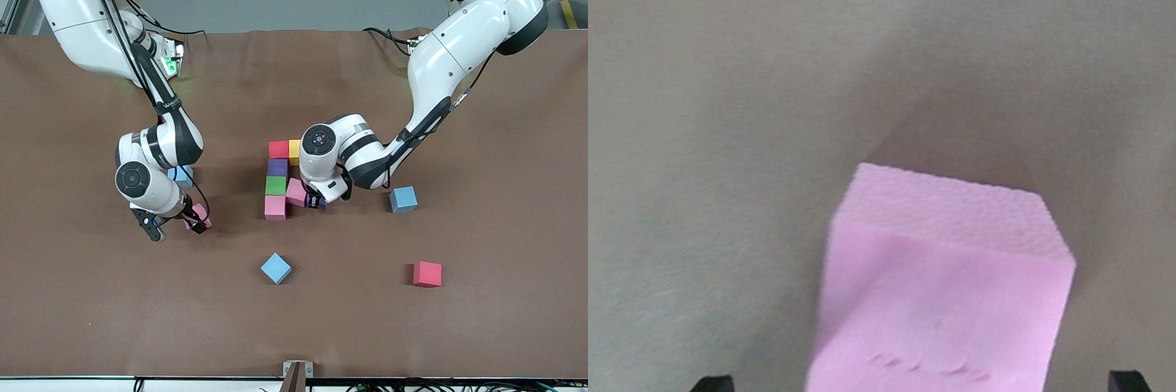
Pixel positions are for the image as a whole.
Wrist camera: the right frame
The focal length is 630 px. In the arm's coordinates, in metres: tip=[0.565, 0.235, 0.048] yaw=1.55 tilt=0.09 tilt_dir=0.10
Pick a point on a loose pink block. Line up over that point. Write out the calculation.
Loose pink block: pixel (933, 341)
Where the gripper would land: (922, 384)
Offset right in the image ≈ 0.003 m
Offset up in the image ≈ 0.015 m
Image right, in the arm's axes = (cos(yaw), sin(yaw)) = (cos(1.55), sin(1.55)) = (0.021, 1.000)
Image up, in the arm's axes = (-sin(yaw), cos(yaw)) = (-1.000, 0.021)
Move = offset right × image right + offset up × image up = 0.003 × (0.021, 1.000) + 0.015 × (-1.000, 0.021) = (-0.015, 0.003) m
New position = tip + move = (0.565, 0.235) + (-0.015, 0.003) = (0.550, 0.238) m
Length of the move = √((-0.015)² + 0.003²) = 0.015 m
Lined up already (within 0.02 m)? 0.015 < 0.02, so yes
